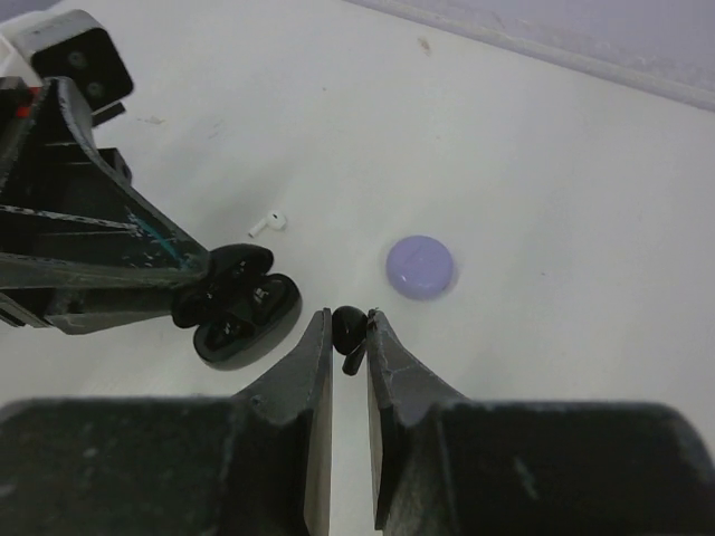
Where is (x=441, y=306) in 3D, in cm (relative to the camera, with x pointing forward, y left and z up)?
(31.9, -6.2, -2.7)

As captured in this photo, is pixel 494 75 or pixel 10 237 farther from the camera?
pixel 494 75

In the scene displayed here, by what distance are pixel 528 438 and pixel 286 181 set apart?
0.371 m

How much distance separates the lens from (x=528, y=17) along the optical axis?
16.99 inches

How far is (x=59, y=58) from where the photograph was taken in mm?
211

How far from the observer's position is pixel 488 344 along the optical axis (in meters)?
0.303

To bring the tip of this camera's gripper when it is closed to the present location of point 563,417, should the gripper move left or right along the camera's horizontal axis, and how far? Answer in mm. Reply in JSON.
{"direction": "right", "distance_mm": 18}

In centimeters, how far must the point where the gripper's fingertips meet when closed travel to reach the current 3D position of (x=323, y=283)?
18.5

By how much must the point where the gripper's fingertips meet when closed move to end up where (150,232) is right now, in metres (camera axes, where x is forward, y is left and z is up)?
(0.019, 0.079, 0.031)

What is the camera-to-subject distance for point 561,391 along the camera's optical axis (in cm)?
28.5

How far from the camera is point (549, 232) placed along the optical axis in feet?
1.136

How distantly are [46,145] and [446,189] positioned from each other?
28.3cm

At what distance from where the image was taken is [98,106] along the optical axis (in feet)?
0.792

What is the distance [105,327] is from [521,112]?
0.391m

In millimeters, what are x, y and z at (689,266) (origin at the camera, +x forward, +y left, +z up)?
(326, -252, 2)

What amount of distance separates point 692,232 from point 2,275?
1.423 feet

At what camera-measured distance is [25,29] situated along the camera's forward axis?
0.677 ft

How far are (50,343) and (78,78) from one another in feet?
0.644

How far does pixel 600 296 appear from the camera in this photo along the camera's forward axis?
317 millimetres

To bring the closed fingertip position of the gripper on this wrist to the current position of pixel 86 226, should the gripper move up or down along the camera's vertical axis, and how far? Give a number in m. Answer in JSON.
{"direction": "up", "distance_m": 0.033}

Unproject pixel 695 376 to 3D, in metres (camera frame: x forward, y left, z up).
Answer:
(0.286, -0.224, -0.071)

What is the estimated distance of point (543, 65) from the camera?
44.7cm

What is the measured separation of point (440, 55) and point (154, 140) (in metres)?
0.306

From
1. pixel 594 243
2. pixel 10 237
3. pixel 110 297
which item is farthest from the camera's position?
pixel 594 243

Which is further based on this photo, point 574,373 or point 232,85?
point 232,85

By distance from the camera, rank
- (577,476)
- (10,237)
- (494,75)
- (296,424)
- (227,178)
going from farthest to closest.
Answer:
(494,75) > (227,178) > (10,237) > (296,424) > (577,476)
